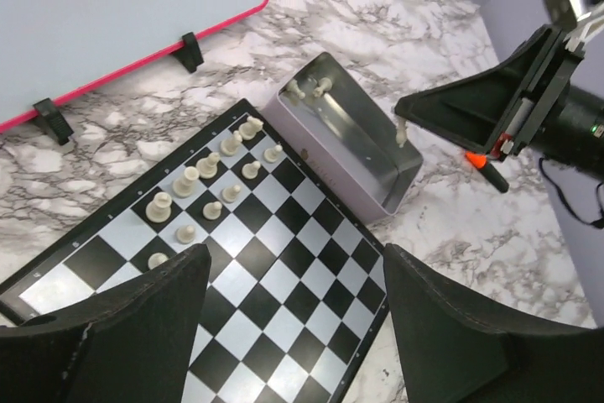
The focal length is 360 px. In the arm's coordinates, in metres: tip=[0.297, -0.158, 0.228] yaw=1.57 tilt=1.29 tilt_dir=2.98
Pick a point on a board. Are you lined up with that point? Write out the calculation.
Board: pixel (293, 314)
Where the gripper would land if lowered straight down: (186, 302)
Error right in the image ≈ 0.103 m
Error up in the image ≈ -0.005 m
Image right, in the arm's axes = (cos(yaw), sin(yaw)) = (cos(1.57), sin(1.57)) = (0.001, 1.000)
Image up, in the arm's axes = (-sin(yaw), cos(yaw)) = (-1.000, 0.001)
Move = error right · image right + error up · image up = 0.103 · (0.001, 1.000) + (-0.005) · (-1.000, 0.001) = (0.005, 0.103) m
Goal = tip + move = (0.297, -0.158) + (0.005, 0.103) = (0.302, -0.055) m
Distance to move = √(0.005² + 0.103²) = 0.103 m
Lined up (within 0.02 m)? 0.103 ≥ 0.02, so no
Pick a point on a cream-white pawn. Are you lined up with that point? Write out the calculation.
Cream-white pawn: pixel (184, 184)
Where the gripper would land if lowered straight down: (186, 302)
Error right in the image ≈ -0.019 m
Error up in the image ≈ 0.094 m
Image right, in the arm's axes = (cos(yaw), sin(yaw)) = (cos(1.57), sin(1.57)) = (0.001, 1.000)
Image up, in the arm's axes = (-sin(yaw), cos(yaw)) = (-1.000, 0.001)
Move = error right · image right + error up · image up = -0.019 · (0.001, 1.000) + 0.094 · (-1.000, 0.001) = (-0.094, -0.019) m
Goal = tip + move = (0.297, -0.158) + (-0.094, -0.019) = (0.203, -0.177) m
Distance to move = √((-0.094)² + (-0.019)²) = 0.096 m
Lined up (within 0.02 m)? 0.096 ≥ 0.02, so no
